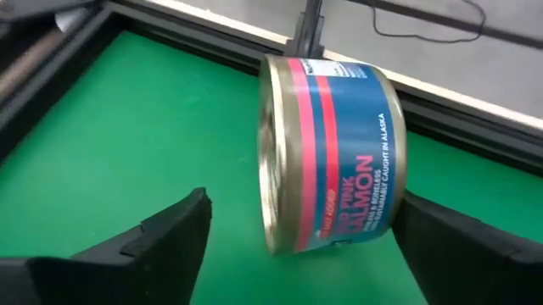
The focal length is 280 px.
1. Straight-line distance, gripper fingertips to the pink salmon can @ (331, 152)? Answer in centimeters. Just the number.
3.4
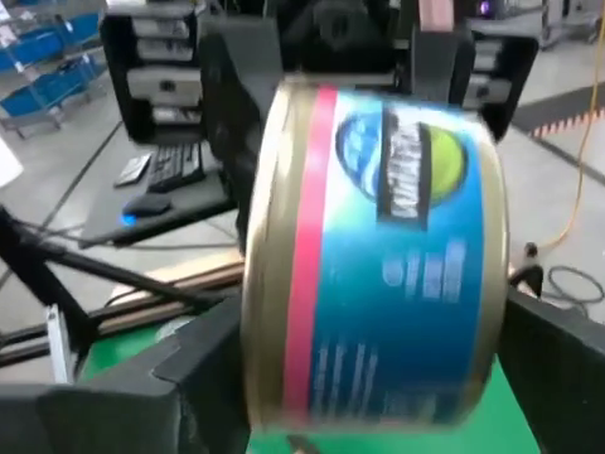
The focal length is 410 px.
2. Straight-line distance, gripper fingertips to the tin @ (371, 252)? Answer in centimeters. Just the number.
3.6
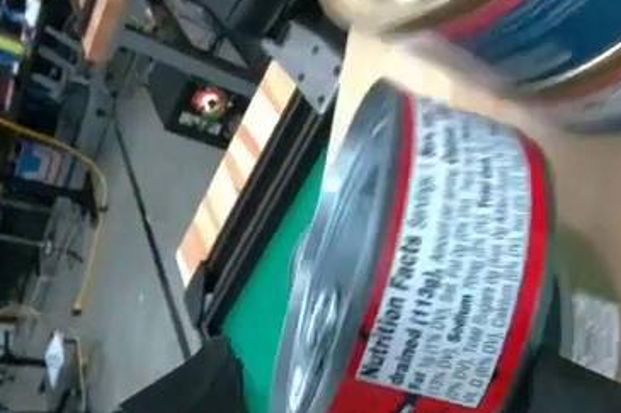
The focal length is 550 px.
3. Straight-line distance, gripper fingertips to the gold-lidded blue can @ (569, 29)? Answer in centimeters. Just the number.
8.1
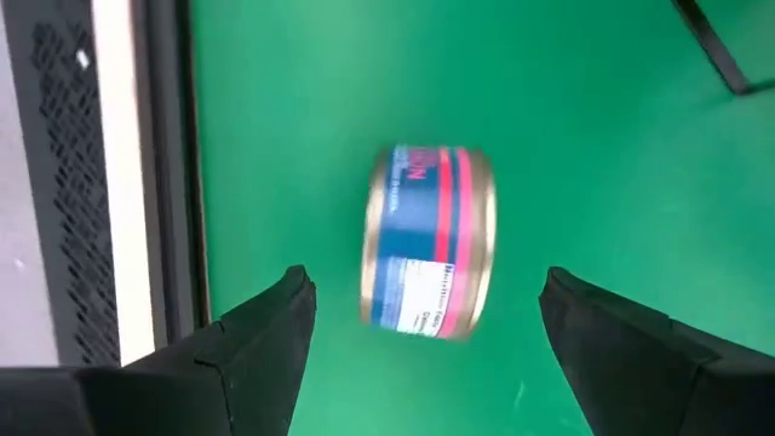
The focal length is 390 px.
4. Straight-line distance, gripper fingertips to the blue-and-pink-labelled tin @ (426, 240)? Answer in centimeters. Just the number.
3.1
